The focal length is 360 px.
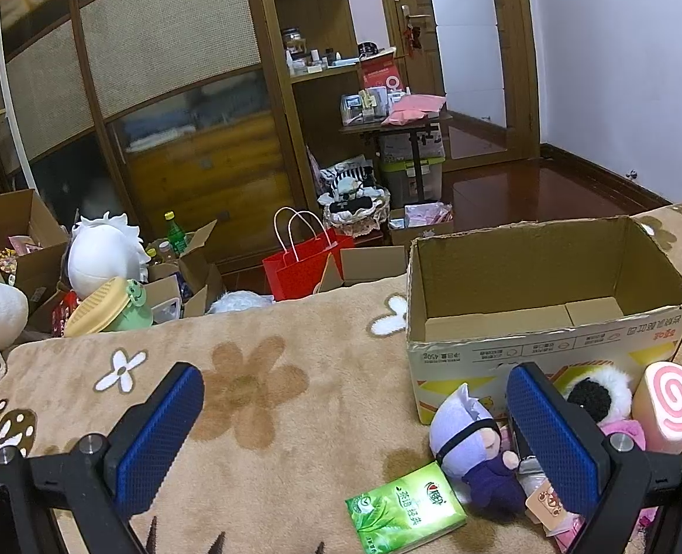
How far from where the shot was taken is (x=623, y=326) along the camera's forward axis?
0.640 ft

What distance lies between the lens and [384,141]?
1.513 m

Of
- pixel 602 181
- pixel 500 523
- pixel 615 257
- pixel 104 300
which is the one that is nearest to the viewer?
pixel 500 523

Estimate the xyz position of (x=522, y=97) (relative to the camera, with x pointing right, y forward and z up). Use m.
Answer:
(1.090, 1.785, 1.075)

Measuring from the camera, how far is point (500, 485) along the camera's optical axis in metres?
0.192

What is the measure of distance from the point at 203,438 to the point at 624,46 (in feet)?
6.602

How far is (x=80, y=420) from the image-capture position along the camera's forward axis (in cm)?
35.1

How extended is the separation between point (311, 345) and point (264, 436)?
0.125 m

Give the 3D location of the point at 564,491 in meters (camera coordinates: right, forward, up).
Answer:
(0.052, 0.062, -0.051)

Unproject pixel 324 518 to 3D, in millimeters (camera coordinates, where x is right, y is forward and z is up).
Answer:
(-15, 241, -192)

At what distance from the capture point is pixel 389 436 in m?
0.296

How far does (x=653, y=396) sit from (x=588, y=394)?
62 millimetres

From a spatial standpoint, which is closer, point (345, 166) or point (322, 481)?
point (322, 481)

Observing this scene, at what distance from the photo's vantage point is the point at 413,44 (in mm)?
1569

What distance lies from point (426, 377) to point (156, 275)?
0.936 metres

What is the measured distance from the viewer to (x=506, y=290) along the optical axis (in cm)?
36.2

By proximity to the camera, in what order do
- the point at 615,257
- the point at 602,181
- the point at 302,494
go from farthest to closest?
the point at 602,181, the point at 615,257, the point at 302,494

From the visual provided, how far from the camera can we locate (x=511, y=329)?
35.7cm

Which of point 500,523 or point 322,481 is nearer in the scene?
point 500,523

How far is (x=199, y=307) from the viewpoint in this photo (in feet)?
2.622

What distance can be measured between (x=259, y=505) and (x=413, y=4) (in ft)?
6.720

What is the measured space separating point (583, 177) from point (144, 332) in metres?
2.160

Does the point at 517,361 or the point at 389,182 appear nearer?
the point at 517,361
